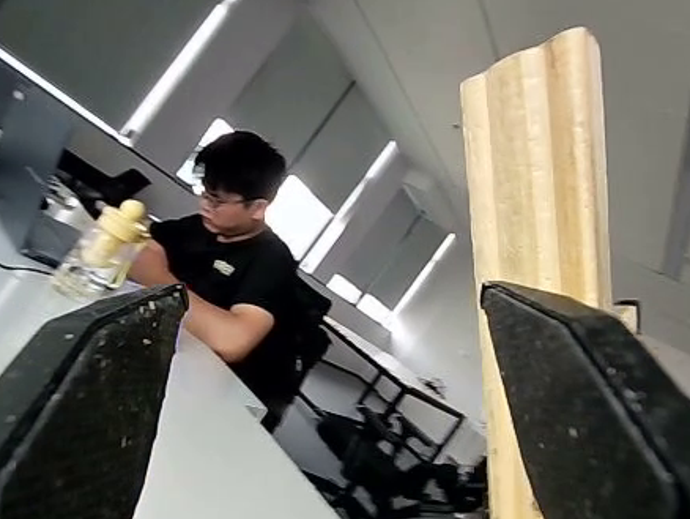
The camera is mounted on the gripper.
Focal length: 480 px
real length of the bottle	0.183 m.
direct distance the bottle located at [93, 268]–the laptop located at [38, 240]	0.187 m.
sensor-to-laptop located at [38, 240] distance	0.880 m.
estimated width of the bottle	0.087 m.
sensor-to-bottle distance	0.779 m.
